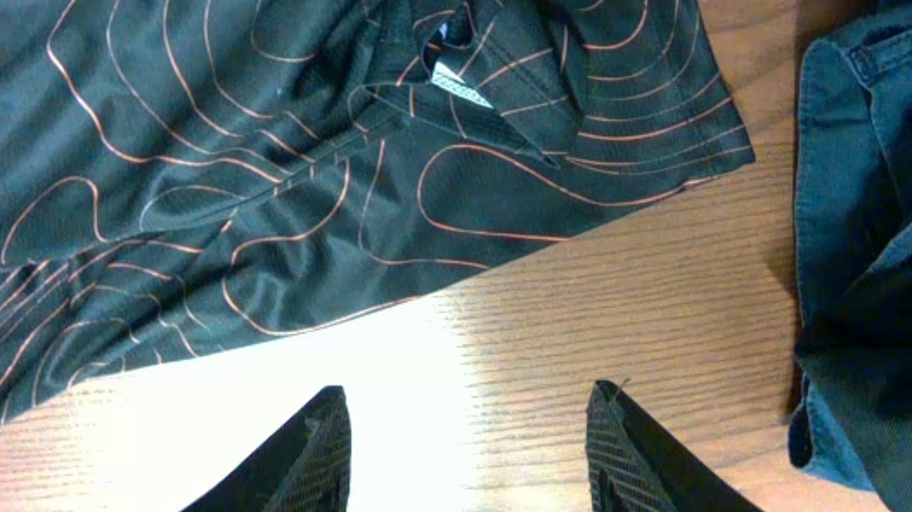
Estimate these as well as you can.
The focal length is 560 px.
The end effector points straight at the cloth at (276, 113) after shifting 7.7 cm left and 1.7 cm up.
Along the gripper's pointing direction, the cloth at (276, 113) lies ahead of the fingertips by 15.1 cm.
